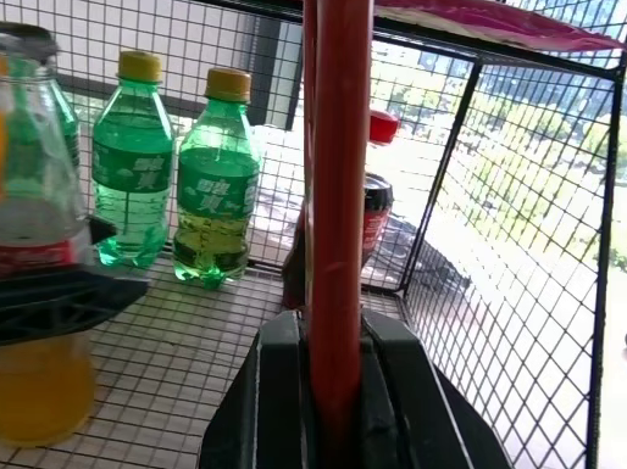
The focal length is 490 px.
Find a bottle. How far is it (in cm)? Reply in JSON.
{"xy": [131, 134], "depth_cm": 33.7}
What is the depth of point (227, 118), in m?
0.333
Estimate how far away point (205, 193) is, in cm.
33.9
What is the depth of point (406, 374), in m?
0.067
